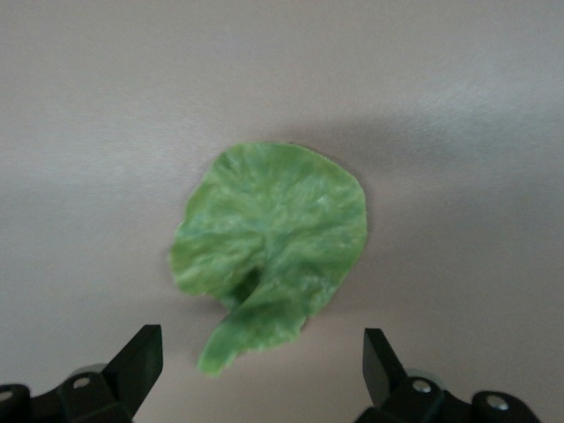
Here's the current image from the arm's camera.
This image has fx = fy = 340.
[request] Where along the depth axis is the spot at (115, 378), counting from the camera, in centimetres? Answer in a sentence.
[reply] The spot at (115, 378) sits 11.5 cm from the camera.
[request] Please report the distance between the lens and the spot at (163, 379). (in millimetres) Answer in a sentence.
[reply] Looking through the camera, the spot at (163, 379) is about 225 mm away.
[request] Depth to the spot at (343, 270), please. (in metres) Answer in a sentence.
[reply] The spot at (343, 270) is at a depth of 0.209 m.
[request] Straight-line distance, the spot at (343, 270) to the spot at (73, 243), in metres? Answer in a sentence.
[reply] The distance from the spot at (343, 270) to the spot at (73, 243) is 0.167 m.
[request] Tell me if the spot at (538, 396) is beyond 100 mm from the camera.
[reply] yep
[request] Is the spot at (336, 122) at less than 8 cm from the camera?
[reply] nope
